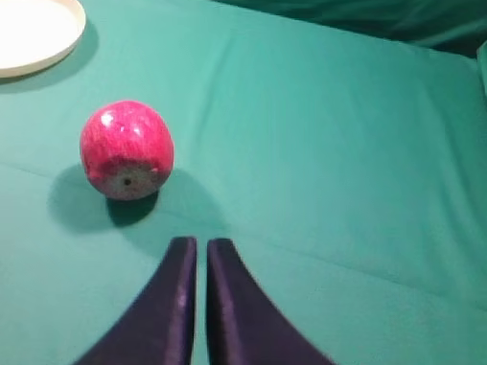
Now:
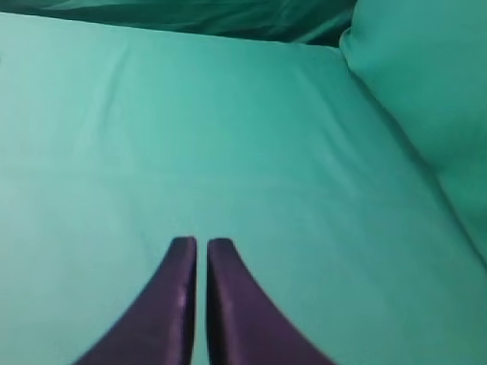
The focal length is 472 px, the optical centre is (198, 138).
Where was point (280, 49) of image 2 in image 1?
[404, 56]
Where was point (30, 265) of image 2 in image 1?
hidden
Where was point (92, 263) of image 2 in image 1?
hidden
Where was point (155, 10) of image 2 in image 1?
out of view
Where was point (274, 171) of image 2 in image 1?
[378, 242]
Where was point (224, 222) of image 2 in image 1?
[315, 309]
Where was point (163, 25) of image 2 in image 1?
[272, 5]
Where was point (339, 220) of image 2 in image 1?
[445, 327]
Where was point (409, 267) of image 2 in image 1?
out of view
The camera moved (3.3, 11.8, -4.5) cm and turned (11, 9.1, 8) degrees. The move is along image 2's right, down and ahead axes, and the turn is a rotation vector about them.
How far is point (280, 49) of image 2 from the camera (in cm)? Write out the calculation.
Same point in image 1: (404, 56)
Lens distortion: small
Without the rotation = (404, 56) rotated by (-11, -9.1, -8) degrees = (311, 128)
Shift in y = 128 − 49 = 79 px
Pixels from centre = 128 − 138 = -10 px
Depth = (focal length × move down − pixels from centre × move ahead) ÷ shift = (472 × 11.8 − (-10) × (-4.5)) ÷ 79 = (5569.6 − 45) ÷ 79 = 5524.6 ÷ 79 = 69.9 cm
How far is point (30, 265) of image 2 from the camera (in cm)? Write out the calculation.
Same point in image 1: hidden, so can't triangulate
Estimated depth ≈ 33.4 cm
